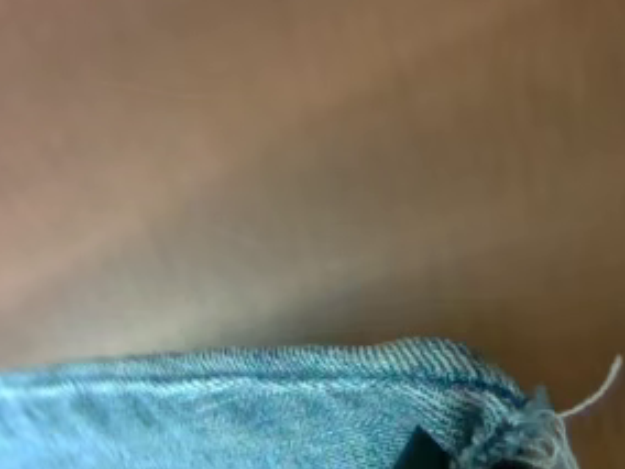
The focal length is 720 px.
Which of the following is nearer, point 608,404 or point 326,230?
point 608,404

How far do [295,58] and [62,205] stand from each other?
0.112 metres

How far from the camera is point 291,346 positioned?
0.794ft

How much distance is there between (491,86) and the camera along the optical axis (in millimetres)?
219

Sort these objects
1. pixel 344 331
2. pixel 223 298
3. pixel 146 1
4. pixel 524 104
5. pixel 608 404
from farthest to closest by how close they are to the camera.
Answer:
pixel 146 1 → pixel 223 298 → pixel 344 331 → pixel 524 104 → pixel 608 404

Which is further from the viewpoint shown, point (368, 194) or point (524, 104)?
point (368, 194)

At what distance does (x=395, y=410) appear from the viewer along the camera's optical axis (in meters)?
0.212

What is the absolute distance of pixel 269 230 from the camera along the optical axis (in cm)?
25.3

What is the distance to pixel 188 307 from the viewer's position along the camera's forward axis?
26.5cm

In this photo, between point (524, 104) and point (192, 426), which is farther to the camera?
point (192, 426)

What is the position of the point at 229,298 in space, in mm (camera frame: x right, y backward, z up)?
(-27, -257, -22)

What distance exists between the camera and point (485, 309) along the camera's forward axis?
21.1 centimetres

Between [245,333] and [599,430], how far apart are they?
120 mm

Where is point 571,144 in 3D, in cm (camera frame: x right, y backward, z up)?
(7.7, -20.4, 2.7)

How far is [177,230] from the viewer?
273mm

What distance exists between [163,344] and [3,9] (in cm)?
17.4

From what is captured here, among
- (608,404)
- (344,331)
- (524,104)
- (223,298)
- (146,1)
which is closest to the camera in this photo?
(608,404)

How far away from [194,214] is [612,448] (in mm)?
162

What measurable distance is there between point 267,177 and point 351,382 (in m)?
0.079

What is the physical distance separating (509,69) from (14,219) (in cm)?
20.8

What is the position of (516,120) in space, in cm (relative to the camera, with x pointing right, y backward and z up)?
(6.3, -21.4, 3.6)

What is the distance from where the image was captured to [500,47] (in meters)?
0.220

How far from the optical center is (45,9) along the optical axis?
12.80 inches
